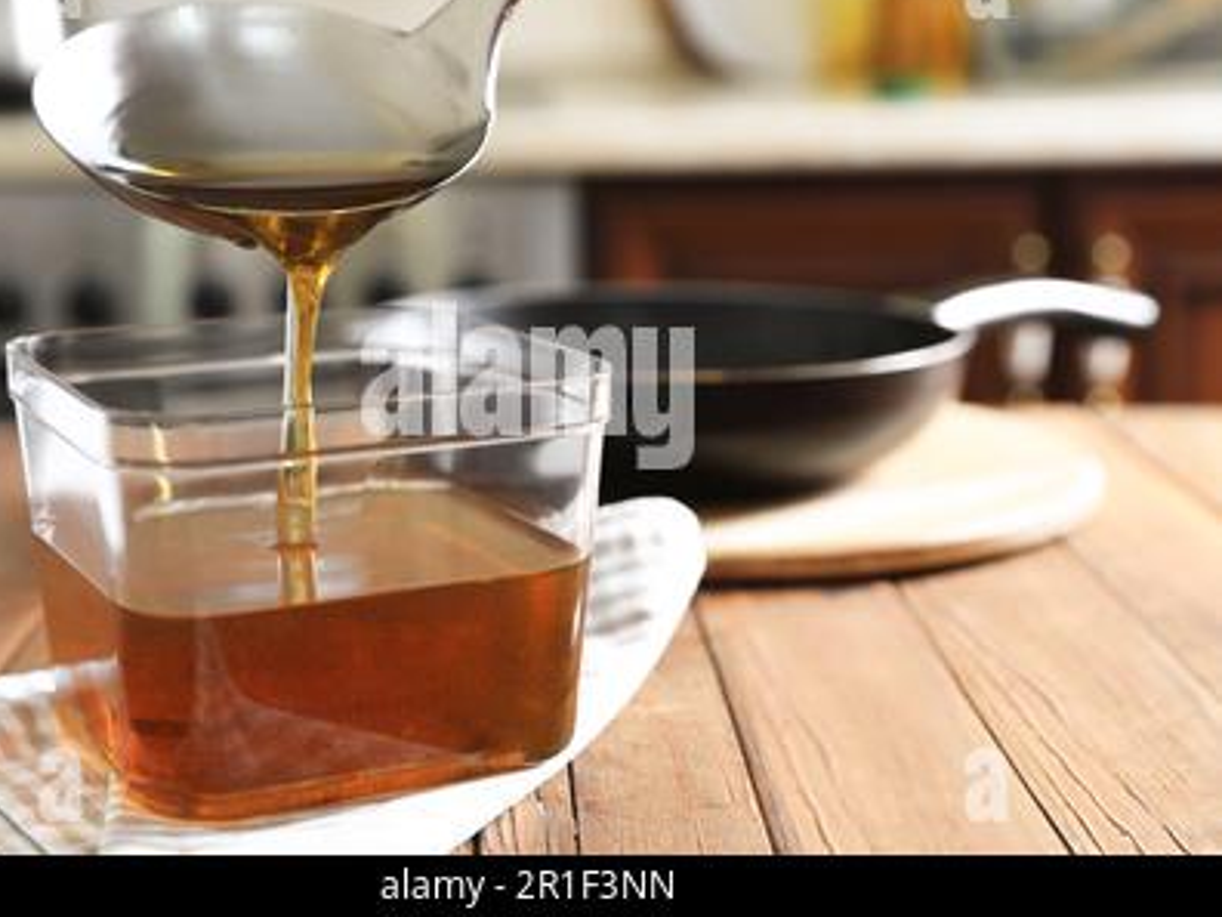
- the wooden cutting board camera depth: 129 centimeters
